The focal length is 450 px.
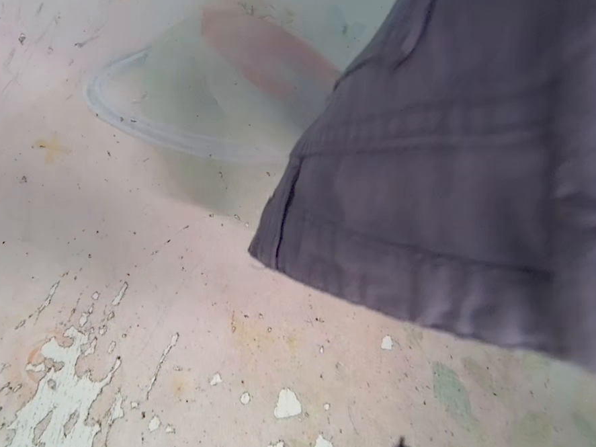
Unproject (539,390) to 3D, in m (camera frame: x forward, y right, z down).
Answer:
(0.458, 0.194, 0.130)

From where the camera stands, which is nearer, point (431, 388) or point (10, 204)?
point (10, 204)

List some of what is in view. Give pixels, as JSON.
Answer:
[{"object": "hanging trouser hem", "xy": [528, 298]}]

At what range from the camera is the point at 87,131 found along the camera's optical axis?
0.957ft

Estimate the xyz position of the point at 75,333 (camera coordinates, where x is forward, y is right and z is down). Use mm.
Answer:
(257, -136, 64)

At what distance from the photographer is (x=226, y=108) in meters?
0.36

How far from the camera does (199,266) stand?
0.31 metres

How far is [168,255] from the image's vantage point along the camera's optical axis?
0.30 m

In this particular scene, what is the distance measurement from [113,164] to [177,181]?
0.05m

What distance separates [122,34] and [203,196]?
0.455 ft

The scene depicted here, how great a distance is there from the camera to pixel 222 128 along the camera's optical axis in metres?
0.35

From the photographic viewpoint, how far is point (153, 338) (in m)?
0.28

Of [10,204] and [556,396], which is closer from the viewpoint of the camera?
[10,204]

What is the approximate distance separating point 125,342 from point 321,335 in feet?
0.48

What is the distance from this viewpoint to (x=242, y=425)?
0.30m

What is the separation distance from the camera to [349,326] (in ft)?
1.21

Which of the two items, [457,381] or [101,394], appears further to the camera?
[457,381]

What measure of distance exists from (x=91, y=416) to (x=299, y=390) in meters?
0.14
